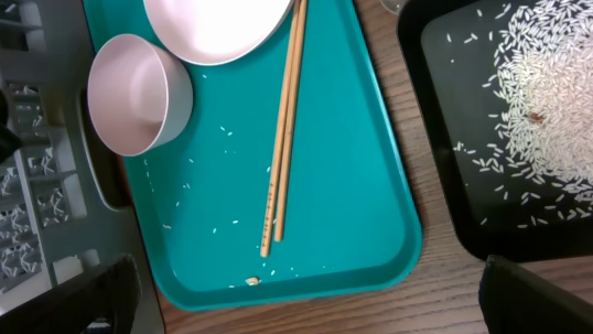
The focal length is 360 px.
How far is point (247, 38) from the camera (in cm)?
33.8
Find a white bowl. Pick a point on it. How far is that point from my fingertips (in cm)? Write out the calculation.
Where the fingertips would meet: pixel (307, 274), depth ≈ 9.5 cm
White bowl: pixel (140, 95), depth ≈ 39.5 cm
Ahead = object depth - fingertip depth = 39.5 - 9.5 = 30.0 cm
Right of the fingertips ≈ -18.5 cm
Down from the fingertips ≈ -8.7 cm
Total distance = √(ahead² + right² + down²) = √(30.0² + (-18.5)² + (-8.7)²) = 36.3 cm
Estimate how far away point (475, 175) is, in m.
0.265
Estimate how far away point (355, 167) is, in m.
0.304
